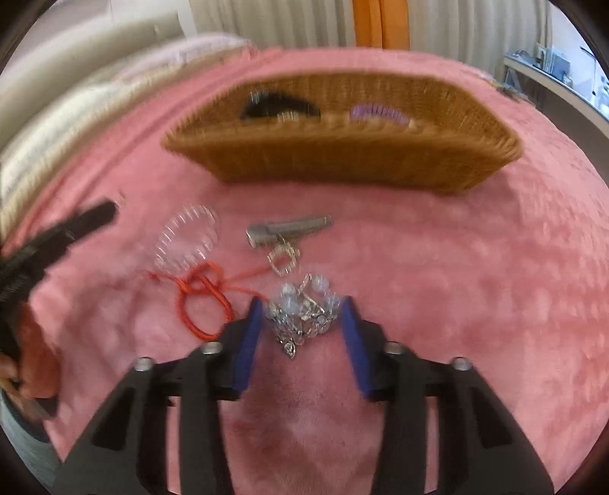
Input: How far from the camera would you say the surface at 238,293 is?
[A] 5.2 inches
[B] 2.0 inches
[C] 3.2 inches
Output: A
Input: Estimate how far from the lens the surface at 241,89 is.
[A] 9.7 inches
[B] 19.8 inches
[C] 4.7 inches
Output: A
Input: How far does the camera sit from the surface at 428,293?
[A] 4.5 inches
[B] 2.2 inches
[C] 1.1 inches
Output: A
